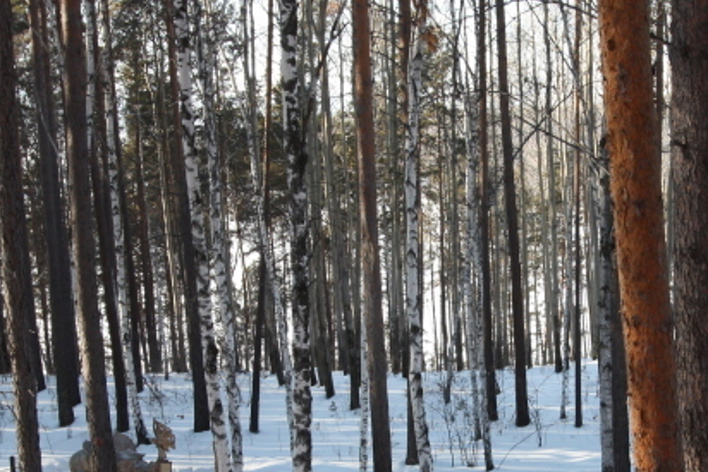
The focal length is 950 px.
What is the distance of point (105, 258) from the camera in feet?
67.5

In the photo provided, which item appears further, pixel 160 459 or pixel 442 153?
pixel 442 153

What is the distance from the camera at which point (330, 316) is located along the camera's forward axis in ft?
106

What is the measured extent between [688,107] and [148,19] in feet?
69.4

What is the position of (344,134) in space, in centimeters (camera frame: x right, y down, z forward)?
(-17, -315, 3176)

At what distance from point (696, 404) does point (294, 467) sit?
3.84m

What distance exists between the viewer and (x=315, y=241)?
28640mm

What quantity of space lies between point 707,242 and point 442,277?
2600 centimetres

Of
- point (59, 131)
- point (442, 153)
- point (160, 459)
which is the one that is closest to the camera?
point (160, 459)

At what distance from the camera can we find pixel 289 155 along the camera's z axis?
7.62 metres

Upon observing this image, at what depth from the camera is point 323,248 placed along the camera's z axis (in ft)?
101

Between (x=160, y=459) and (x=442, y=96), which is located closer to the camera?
(x=160, y=459)

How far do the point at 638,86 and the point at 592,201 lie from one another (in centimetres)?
1266

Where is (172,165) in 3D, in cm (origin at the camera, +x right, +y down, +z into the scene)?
(-446, -167, 2573)

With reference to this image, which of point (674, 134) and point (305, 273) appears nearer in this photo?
point (674, 134)

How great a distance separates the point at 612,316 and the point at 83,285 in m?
7.43

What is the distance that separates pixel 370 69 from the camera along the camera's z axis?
34.2ft

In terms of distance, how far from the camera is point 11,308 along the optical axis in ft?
21.3

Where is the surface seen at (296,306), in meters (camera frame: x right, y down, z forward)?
(-0.42, 0.55, 7.46)

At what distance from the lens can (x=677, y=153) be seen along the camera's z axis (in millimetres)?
4440

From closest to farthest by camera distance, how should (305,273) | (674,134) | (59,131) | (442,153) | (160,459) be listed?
(674,134) → (305,273) → (160,459) → (59,131) → (442,153)

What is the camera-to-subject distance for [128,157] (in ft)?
99.6

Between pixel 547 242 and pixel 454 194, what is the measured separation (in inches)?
428
